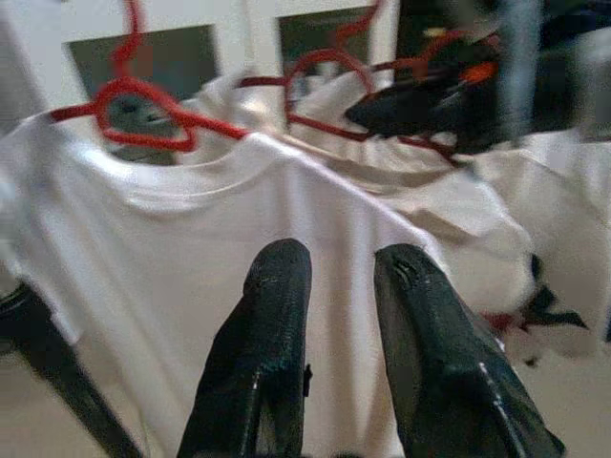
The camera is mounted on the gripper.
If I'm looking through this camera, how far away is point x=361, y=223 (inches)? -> Point x=361, y=223 sits about 8.4 inches away.
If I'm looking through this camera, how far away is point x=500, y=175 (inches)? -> Point x=500, y=175 sits about 15.6 inches away.
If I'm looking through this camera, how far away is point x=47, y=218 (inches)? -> Point x=47, y=218 sits about 11.3 inches away.
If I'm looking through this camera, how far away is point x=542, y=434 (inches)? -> Point x=542, y=434 sits about 2.4 inches away.
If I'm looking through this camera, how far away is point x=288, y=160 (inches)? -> Point x=288, y=160 sits about 8.2 inches away.
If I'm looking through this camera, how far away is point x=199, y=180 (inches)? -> Point x=199, y=180 sits about 10.1 inches away.
